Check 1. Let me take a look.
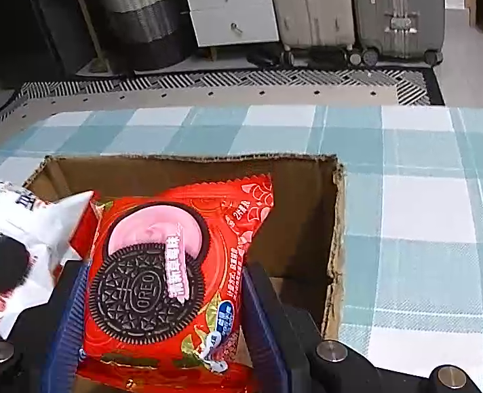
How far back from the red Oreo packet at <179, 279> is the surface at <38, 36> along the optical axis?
About 67.3 in.
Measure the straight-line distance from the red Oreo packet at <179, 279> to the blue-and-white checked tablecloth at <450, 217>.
About 10.8 in.
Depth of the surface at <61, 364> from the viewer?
About 3.0 in.
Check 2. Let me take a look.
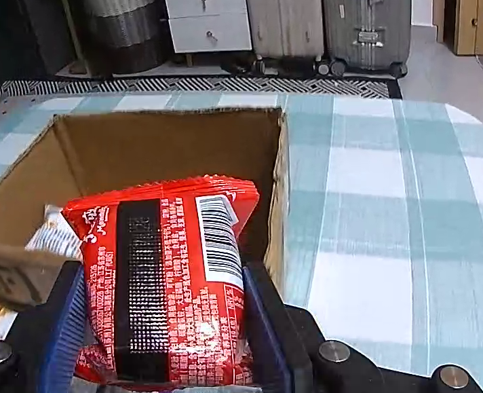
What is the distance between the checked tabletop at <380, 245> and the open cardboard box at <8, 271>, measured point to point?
About 11.1 in.
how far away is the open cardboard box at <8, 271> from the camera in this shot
About 8.7 in.
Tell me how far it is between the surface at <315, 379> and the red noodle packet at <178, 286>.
About 1.9 in.
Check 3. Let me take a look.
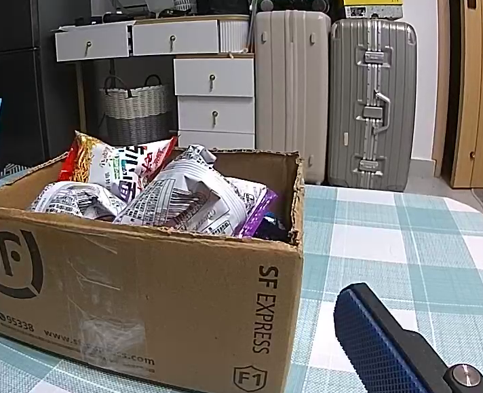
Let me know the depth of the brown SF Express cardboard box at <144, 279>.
About 8.0 in.
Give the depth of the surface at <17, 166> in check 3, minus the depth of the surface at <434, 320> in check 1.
74.4 in.
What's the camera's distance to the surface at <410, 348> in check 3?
About 3.1 in.
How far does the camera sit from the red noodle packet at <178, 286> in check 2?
About 4.3 in.
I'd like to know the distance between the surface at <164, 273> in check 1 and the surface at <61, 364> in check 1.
About 1.5 in.
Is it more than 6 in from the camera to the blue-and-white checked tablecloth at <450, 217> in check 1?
Yes.
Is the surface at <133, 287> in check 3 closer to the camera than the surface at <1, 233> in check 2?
Yes.
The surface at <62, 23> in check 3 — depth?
About 78.1 in.
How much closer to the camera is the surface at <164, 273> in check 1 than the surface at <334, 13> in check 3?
60.9 in.
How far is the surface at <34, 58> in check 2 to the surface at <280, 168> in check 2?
About 83.7 in.
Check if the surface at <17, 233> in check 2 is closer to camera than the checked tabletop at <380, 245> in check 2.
Yes.
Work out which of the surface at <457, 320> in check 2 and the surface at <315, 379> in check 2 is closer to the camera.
The surface at <315, 379> in check 2.
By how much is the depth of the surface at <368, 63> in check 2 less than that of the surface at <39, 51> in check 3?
9.6 in.
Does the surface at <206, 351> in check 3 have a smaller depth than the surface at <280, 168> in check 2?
Yes.
